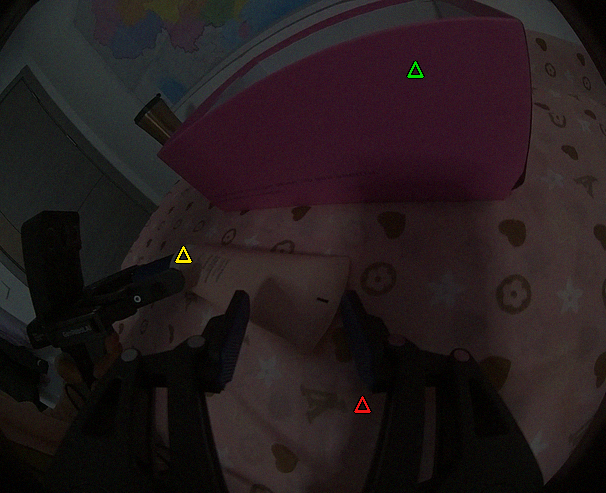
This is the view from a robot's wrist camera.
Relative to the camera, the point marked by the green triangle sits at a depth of 2.5 inches.
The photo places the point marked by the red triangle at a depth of 3.4 inches.
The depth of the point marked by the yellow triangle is 7.9 inches.
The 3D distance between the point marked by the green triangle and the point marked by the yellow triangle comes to 8.6 inches.
